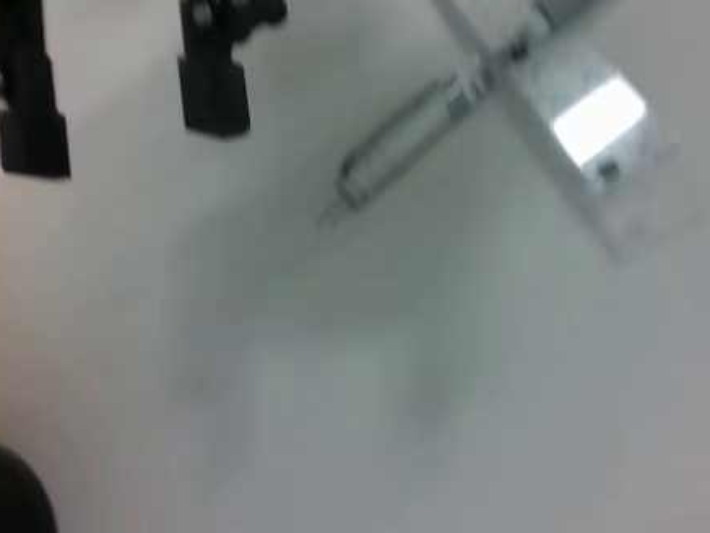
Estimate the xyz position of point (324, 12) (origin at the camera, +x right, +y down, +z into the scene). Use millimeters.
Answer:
(-11, -91, 349)

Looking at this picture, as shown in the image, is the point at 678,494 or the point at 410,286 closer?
the point at 678,494

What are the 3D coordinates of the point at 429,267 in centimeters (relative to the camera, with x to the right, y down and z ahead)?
(2.3, 0.0, 31.1)

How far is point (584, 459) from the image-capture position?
0.283 m

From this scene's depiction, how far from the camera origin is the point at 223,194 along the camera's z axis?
1.113 ft

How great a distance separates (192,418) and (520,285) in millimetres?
112

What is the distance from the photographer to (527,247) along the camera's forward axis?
30.4 centimetres

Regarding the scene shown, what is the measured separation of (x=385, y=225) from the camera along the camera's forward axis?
31.9 cm

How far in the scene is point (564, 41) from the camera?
30.9 centimetres

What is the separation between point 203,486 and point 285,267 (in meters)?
0.074

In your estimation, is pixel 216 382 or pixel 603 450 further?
pixel 216 382

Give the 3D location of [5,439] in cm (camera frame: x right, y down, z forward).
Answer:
(-12.0, 5.9, 33.6)

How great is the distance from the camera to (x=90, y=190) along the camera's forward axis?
0.355 metres

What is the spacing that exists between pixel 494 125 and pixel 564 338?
0.236 feet

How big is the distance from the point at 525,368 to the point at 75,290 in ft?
0.518

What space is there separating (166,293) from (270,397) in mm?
54

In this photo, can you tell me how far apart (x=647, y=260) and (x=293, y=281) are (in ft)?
0.355

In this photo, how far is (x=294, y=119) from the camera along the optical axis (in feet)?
1.115

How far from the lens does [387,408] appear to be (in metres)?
0.302

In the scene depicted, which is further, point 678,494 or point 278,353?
point 278,353

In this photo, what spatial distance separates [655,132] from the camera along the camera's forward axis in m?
0.296
